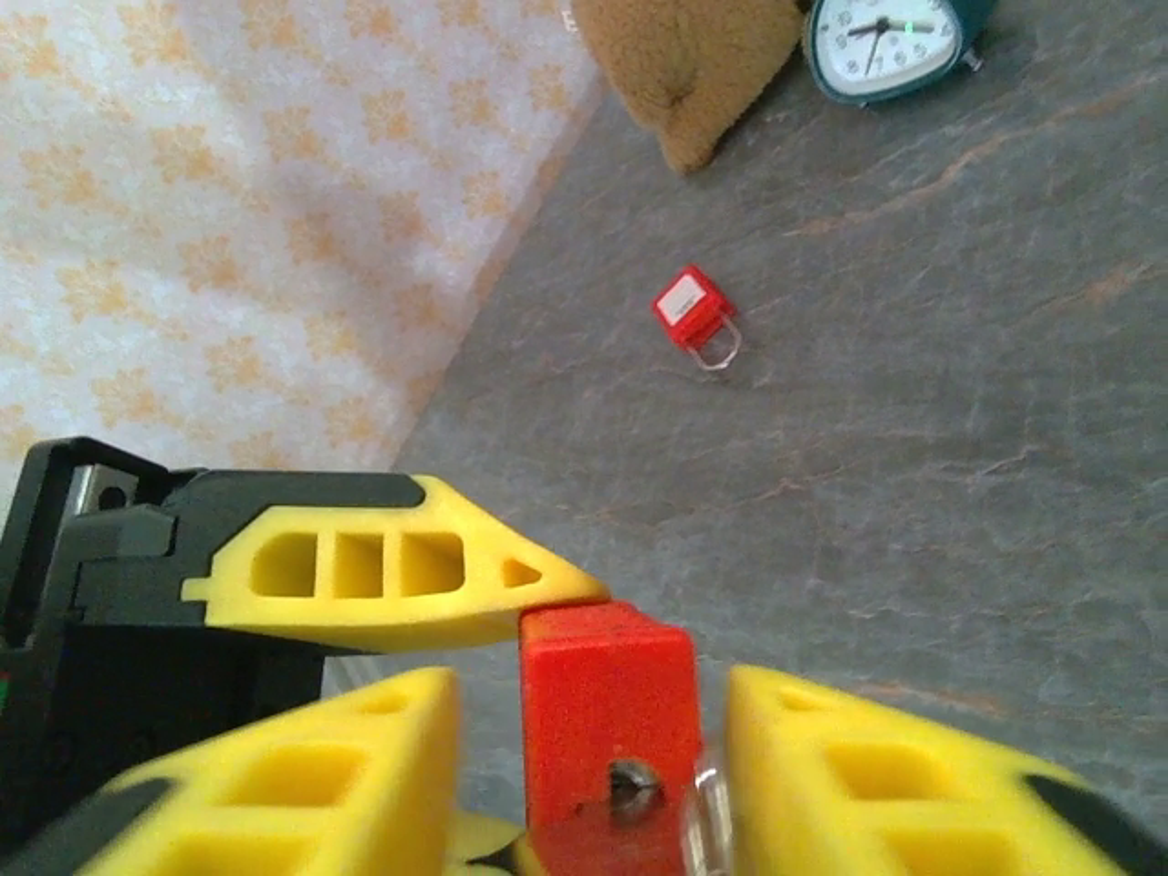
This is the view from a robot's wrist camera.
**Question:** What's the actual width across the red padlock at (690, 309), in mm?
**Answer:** Looks like 39 mm.

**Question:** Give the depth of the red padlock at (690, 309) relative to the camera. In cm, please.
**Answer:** It's about 43 cm away.

